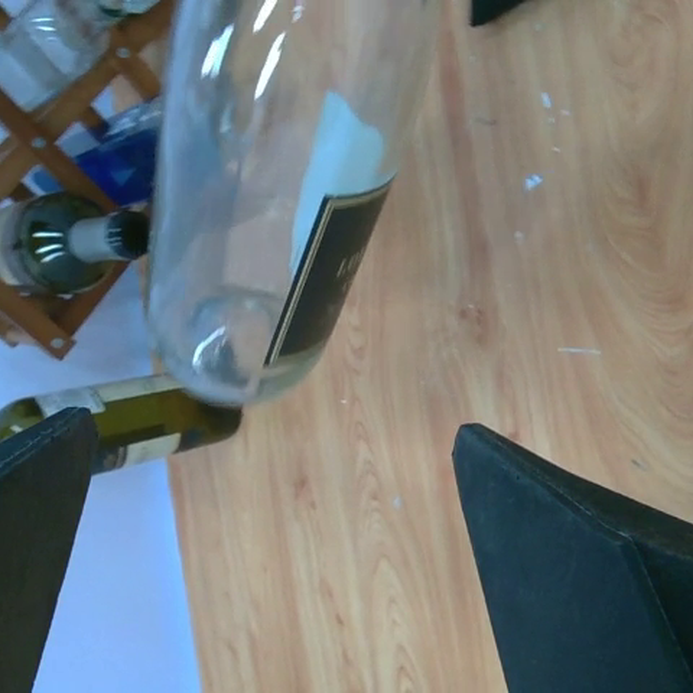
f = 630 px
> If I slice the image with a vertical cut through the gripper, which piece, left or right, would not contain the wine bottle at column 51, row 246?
right
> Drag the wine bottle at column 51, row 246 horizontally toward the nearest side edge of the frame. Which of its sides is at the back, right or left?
right
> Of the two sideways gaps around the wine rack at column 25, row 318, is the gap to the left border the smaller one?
yes
